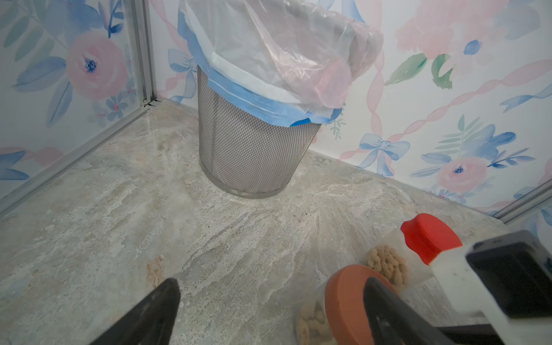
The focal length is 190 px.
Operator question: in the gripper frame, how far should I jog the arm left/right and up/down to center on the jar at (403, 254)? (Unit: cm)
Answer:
19.4 to the right, 13.8 down
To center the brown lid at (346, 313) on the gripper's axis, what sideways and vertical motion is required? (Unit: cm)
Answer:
6.8 to the right, 9.7 down
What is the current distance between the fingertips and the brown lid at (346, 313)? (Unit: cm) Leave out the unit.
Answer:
12.6
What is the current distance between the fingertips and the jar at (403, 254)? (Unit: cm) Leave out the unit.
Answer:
27.7
